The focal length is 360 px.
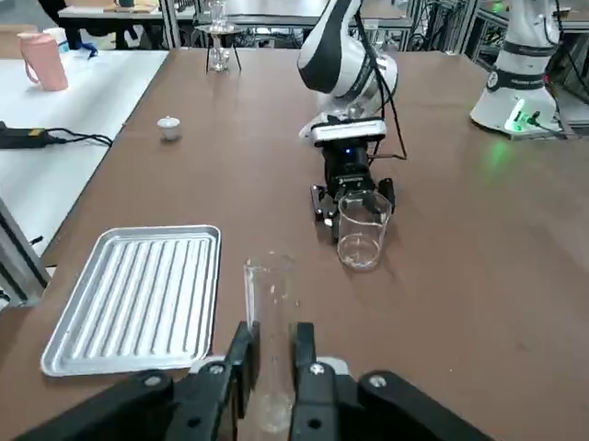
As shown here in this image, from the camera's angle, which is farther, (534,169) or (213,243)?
(534,169)

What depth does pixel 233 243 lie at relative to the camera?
594 mm

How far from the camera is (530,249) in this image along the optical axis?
0.608 meters

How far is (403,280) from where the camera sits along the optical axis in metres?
0.547

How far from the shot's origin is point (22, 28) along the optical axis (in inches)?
49.11

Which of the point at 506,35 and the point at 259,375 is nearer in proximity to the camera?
the point at 259,375

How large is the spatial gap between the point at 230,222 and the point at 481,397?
1.475ft

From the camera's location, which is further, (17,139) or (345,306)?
(17,139)

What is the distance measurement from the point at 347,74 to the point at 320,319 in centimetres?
37.1

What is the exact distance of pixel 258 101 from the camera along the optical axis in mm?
1042

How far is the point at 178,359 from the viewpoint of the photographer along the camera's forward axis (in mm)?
430

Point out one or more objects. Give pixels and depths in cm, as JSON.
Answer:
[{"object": "test tube", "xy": [268, 341], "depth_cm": 13.5}]

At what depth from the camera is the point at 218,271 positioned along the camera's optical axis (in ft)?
1.794

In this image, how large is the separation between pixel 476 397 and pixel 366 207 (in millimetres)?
296

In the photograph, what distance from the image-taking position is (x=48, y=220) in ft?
2.055

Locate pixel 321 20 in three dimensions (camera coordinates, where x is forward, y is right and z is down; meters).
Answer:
(0.548, 0.039, -0.317)

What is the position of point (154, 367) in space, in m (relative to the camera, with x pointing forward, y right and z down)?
(0.421, -0.169, 0.169)

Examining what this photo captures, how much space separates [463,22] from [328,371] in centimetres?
169.8
